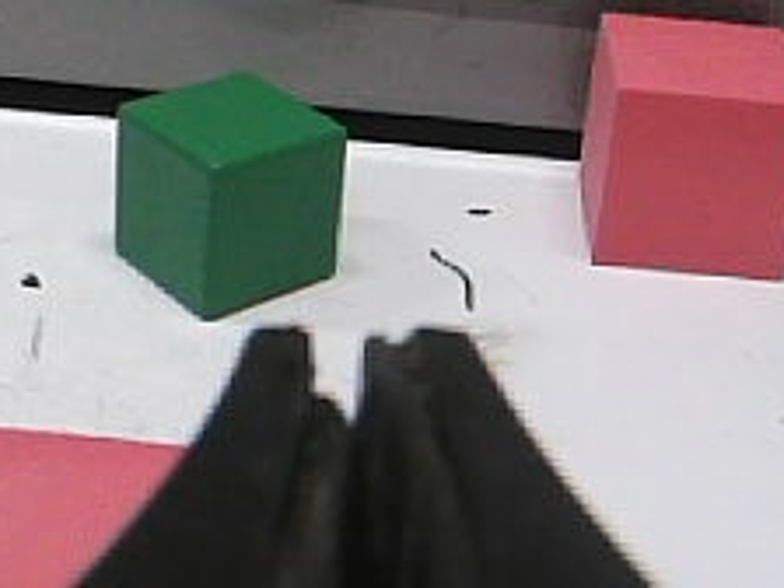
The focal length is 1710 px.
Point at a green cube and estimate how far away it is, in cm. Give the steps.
Position in the image: (229, 166)
Edge pixels: (231, 78), (231, 309)
Apparent size = 309 - 78 = 231 px
Real size ≈ 6.8 cm
Depth = focal length · real size / apparent size = 1710 · 6.8 / 231 = 50.3 cm
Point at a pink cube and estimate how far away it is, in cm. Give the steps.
Position in the image: (705, 106)
Edge pixels: (687, 271), (710, 24)
Apparent size = √((710 - 687)² + (271 - 24)²) = 248 px
Real size ≈ 8.0 cm
Depth = focal length · real size / apparent size = 1710 · 8.0 / 248 = 55.2 cm
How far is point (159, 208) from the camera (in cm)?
48.3
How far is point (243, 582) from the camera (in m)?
0.084
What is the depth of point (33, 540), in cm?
30.2
